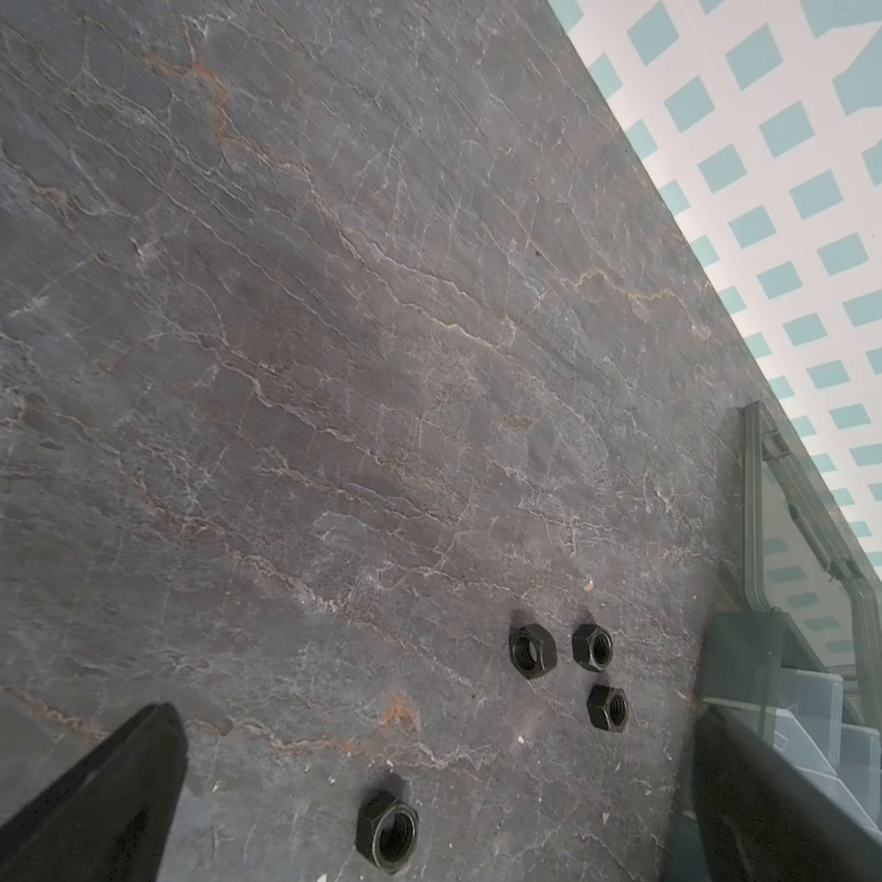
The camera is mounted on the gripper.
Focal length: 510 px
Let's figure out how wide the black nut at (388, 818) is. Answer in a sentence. The black nut at (388, 818) has a width of 2.5 cm.
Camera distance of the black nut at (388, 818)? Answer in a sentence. The black nut at (388, 818) is at a depth of 19.8 cm.
